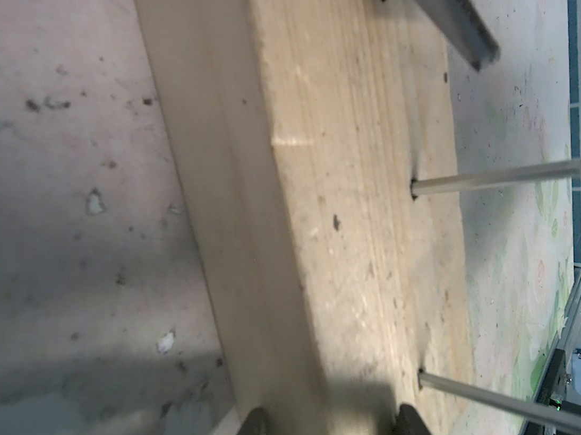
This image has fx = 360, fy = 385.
how far forward must the claw go to be level with the wooden block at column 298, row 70
Measure in centimeters. A rough figure will do.
Answer: Something like 1 centimeter.
Is moving up or moving down in the wrist cam view what aims the gripper at the wooden block?
Answer: Shift up.
